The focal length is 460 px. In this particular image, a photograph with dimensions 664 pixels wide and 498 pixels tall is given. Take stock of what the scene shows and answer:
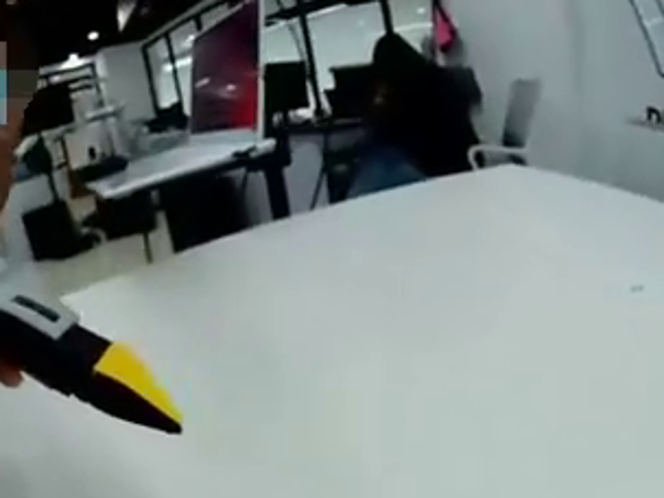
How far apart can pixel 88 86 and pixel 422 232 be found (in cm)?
399.8

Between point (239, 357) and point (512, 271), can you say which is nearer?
point (239, 357)

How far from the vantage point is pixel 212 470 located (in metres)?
0.225

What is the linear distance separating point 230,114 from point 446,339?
1.688ft

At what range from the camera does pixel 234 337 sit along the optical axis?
0.363m

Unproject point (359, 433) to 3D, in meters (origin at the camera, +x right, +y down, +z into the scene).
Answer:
(0.018, 0.105, 0.252)

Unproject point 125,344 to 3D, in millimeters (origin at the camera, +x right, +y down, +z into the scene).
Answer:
(-177, 79, 364)

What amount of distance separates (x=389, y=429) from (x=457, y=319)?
145 millimetres

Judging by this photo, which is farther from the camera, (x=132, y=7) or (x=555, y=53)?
(x=555, y=53)

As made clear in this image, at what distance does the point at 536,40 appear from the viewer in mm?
1828

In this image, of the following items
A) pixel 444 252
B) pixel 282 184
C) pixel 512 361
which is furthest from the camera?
pixel 282 184

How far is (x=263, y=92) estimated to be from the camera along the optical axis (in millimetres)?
623

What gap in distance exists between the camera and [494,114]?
205.3cm

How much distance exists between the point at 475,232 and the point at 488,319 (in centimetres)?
23.2

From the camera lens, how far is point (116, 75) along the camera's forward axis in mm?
3805

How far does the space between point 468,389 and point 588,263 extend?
0.991ft

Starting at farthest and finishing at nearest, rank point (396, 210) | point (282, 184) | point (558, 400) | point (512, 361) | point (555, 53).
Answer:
point (555, 53), point (282, 184), point (396, 210), point (512, 361), point (558, 400)

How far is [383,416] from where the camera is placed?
26.6 cm

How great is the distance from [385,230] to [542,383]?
0.342m

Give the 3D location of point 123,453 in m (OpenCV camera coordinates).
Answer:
(-0.123, 0.121, 0.236)

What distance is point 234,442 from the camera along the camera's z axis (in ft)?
0.810

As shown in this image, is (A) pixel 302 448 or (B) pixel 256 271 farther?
(B) pixel 256 271

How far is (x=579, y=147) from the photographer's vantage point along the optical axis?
1.713 metres
